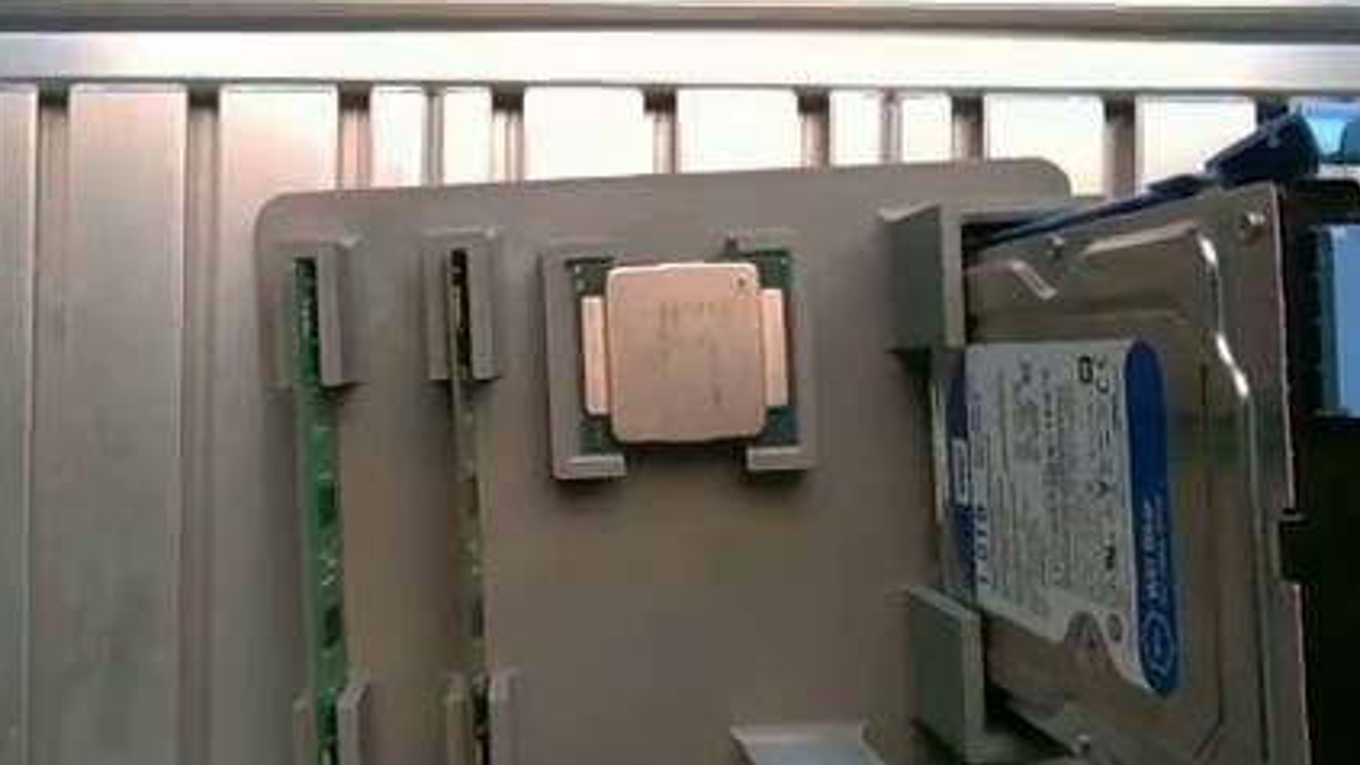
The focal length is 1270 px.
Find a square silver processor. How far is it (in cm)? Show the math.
Position in the image: (680, 319)
Endpoints: (686, 265), (686, 441)
Apparent size = 441 - 265 = 176 px
Physical size ≈ 4.3 cm
Distance = focal length * physical size / apparent size = 1270 * 4.3 / 176 = 31.0 cm
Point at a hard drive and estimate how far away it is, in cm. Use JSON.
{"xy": [1187, 425], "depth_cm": 19.6}
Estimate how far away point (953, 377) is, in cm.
29.6
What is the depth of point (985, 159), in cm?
32.5
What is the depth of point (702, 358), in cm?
30.8
